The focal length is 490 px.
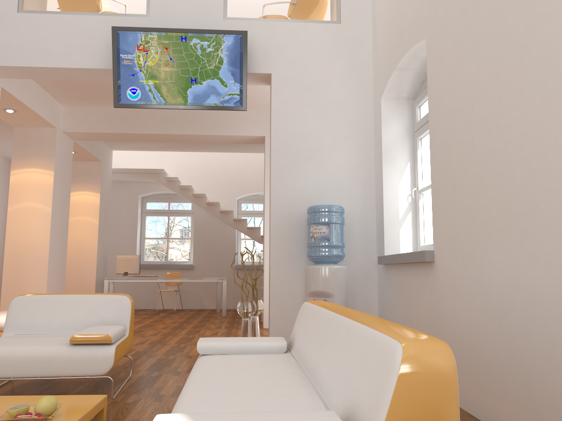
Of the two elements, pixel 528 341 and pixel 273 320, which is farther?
pixel 273 320

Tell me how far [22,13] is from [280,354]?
4707mm

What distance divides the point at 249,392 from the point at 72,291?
27.2ft

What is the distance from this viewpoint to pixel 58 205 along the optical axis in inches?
293

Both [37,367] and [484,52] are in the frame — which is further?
[37,367]

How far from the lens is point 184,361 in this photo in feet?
15.0

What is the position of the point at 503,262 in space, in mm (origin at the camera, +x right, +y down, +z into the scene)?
(1162, 271, 2546)

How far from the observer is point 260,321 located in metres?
8.38

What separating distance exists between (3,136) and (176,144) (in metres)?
3.23

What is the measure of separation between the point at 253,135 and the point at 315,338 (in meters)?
5.70

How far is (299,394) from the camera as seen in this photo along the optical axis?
73.4 inches

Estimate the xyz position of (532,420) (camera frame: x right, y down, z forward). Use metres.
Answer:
(1.17, 0.98, 2.27)

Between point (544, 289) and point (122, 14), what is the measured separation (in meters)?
4.94

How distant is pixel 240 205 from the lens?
11873 millimetres

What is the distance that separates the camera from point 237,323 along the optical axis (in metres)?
8.09

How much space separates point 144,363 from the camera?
448 centimetres

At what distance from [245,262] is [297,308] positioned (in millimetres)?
6791

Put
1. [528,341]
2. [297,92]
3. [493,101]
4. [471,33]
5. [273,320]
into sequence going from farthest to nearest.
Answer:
[297,92] → [273,320] → [471,33] → [493,101] → [528,341]

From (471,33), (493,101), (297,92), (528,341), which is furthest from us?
(297,92)

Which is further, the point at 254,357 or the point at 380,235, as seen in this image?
the point at 380,235

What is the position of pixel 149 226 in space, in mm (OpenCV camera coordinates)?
(-3626, 447, 13426)

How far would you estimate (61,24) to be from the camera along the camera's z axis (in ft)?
17.2

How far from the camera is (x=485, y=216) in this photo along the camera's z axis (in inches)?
108
